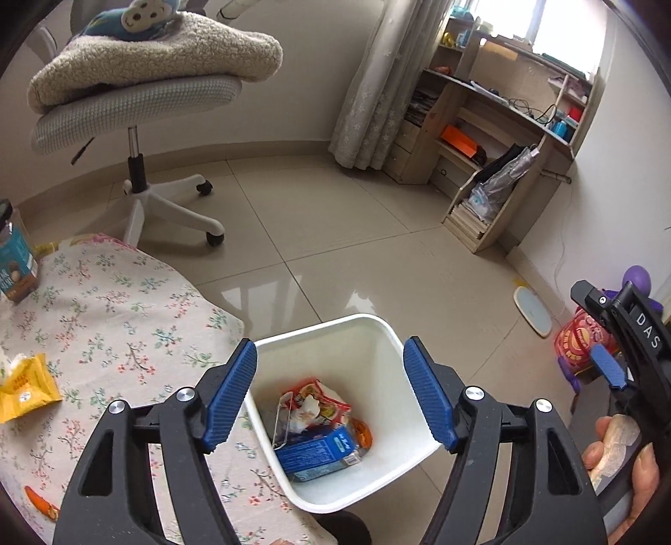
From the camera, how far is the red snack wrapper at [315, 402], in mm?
Roughly 418mm
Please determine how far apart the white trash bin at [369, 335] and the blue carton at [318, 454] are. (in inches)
Roughly 9in
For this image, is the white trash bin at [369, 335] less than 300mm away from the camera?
No
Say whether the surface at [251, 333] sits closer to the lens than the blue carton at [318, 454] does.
No
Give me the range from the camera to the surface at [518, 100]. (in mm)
Roughly 792mm
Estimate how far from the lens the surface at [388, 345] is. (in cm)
Roughly 36cm
